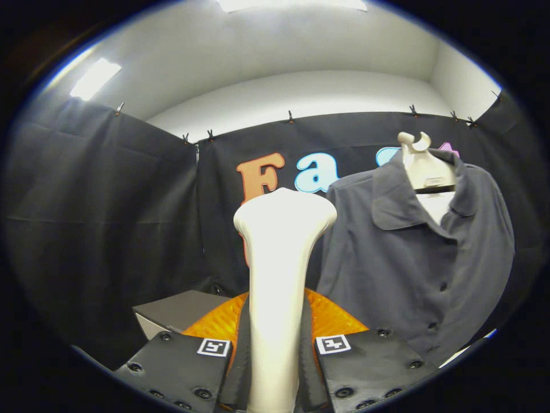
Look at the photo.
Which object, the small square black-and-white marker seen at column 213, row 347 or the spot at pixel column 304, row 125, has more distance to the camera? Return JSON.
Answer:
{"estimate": "spot at pixel column 304, row 125"}
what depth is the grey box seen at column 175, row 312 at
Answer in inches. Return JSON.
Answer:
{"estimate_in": 18.4}
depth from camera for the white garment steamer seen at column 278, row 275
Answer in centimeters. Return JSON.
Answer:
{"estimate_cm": 11.2}
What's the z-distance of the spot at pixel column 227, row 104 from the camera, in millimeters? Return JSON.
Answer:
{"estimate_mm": 2030}
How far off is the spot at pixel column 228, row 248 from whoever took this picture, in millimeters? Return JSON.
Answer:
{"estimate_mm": 1193}
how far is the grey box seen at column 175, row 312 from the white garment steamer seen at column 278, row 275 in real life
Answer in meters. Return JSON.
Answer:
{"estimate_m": 0.605}
